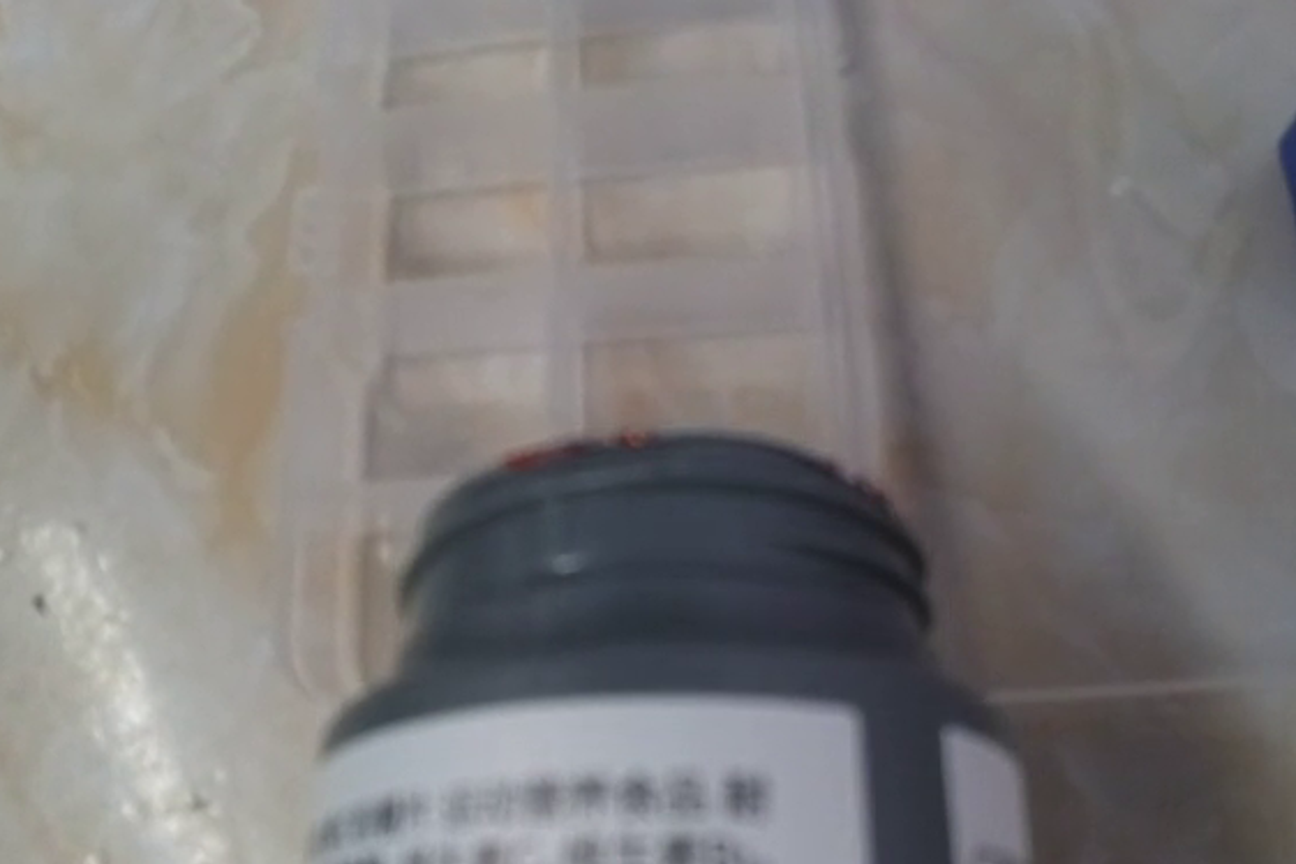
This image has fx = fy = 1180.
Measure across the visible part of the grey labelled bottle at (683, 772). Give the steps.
True size: about 4.4 cm
Edges: (322, 772), (1017, 772)
Size in the image = 1017 - 322 = 695 px
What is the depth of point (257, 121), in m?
0.17
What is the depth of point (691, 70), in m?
0.16
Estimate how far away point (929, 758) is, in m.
0.07
